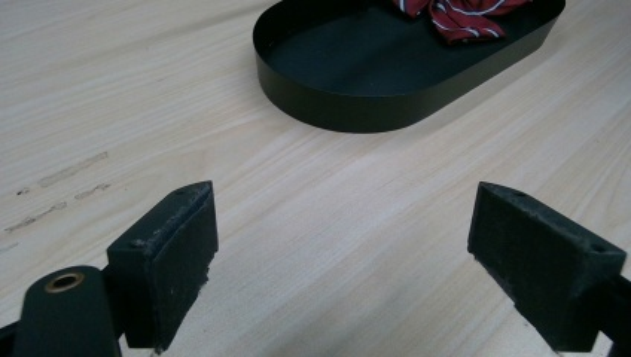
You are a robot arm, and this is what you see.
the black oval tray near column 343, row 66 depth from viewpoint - 260 mm
